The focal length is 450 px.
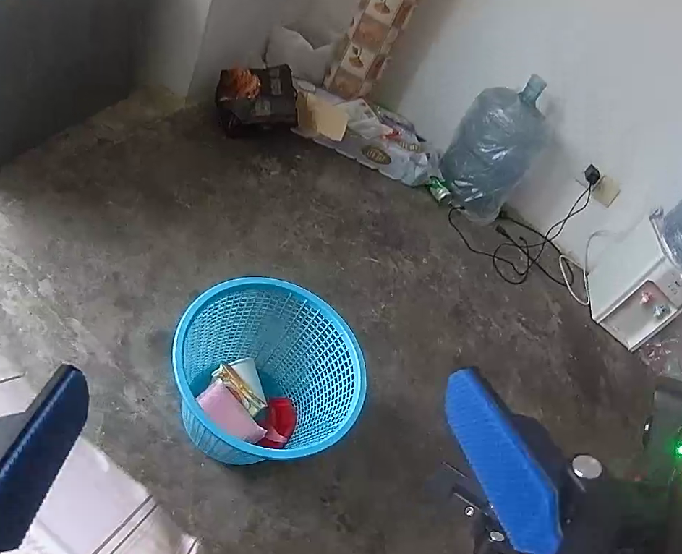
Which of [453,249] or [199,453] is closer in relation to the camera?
[199,453]

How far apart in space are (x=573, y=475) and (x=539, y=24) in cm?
144.8

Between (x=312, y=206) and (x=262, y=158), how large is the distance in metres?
0.19

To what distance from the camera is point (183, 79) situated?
3.505 ft

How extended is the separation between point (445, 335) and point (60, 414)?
3.164 ft

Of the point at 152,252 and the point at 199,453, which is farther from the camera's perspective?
the point at 152,252

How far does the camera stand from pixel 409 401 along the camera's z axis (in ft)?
2.76

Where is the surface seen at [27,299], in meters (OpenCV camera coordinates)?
(-0.519, 0.045, 0.610)

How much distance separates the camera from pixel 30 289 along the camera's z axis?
62.2 cm

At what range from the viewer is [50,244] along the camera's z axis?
27.20 inches

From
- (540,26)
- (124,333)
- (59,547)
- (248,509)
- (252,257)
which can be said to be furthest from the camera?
(540,26)

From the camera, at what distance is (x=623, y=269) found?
1322 millimetres

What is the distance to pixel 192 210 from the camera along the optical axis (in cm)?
89.6

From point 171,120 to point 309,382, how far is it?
789 millimetres

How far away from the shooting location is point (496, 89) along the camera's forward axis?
1.20 m

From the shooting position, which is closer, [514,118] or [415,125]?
[514,118]

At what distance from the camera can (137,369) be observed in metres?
0.64

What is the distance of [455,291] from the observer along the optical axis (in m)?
1.11

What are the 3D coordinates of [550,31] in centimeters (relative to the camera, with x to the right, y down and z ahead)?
(68.7, -73.2, 112.2)

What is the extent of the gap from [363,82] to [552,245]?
0.91m

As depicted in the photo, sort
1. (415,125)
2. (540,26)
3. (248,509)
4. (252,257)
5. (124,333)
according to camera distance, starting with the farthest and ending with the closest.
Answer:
(415,125) → (540,26) → (252,257) → (124,333) → (248,509)

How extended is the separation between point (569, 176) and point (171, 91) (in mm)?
1315

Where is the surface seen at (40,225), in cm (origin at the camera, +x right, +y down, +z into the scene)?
(-56.6, -9.4, 70.1)
